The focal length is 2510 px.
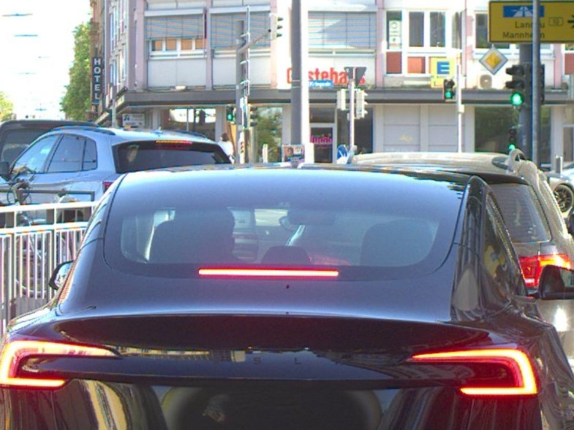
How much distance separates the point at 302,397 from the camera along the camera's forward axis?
6856 mm

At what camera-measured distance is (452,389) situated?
6.81m

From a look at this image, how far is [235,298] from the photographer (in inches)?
274

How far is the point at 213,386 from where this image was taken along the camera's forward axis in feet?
22.6

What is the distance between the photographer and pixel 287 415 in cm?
687

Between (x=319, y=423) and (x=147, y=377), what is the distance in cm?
49

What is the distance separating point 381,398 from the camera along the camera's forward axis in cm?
692

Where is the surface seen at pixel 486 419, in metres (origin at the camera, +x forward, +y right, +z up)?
(6.90, 0.55, -0.56)

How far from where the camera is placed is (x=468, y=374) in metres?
6.91

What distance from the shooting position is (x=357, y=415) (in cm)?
679

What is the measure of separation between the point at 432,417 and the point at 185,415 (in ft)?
2.23

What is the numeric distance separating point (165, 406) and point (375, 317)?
2.06 ft

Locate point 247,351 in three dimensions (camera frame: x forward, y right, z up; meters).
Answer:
(6.83, -0.11, -0.37)

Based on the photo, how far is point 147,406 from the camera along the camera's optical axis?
6967mm

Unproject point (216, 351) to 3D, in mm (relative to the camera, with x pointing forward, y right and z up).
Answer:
(7006, -198, -380)

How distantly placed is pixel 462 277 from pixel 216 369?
0.83 m
